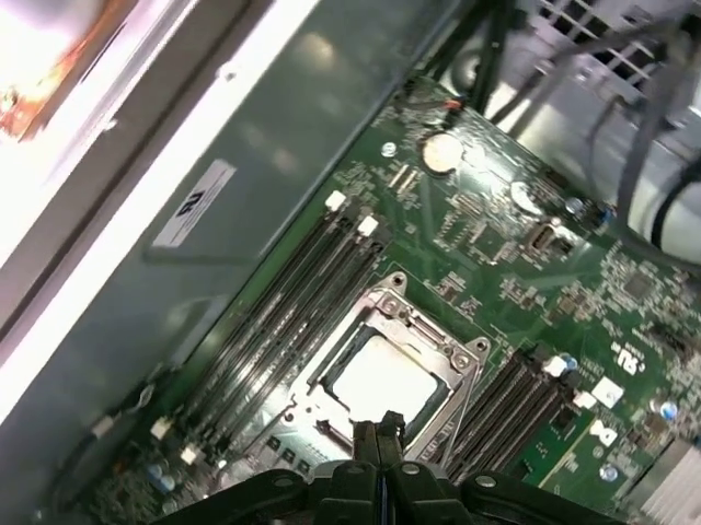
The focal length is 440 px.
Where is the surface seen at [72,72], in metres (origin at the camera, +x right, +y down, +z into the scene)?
(-0.165, -0.117, 0.255)

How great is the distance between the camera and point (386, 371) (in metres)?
0.223

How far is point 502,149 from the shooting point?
22.8cm

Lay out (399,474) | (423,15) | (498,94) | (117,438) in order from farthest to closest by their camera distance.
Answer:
(498,94), (117,438), (423,15), (399,474)

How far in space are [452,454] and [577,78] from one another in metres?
0.216

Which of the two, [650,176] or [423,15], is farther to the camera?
[650,176]

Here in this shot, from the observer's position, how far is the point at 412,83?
22.6cm

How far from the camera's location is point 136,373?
0.621 ft

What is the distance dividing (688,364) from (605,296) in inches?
2.17

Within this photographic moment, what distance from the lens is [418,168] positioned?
230 millimetres

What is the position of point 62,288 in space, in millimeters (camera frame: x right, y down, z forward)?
(-56, 4, 84)

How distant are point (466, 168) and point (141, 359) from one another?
18.1 cm

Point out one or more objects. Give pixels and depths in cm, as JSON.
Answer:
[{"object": "socket", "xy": [462, 359], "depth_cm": 22.4}, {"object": "motherboard", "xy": [515, 252], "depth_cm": 22.8}]

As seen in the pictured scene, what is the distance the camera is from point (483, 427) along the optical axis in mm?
226

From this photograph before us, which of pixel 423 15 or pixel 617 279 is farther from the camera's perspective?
pixel 617 279

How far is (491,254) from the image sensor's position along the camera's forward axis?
22.9cm

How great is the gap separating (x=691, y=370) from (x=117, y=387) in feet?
0.914

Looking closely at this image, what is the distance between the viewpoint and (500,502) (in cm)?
10.0
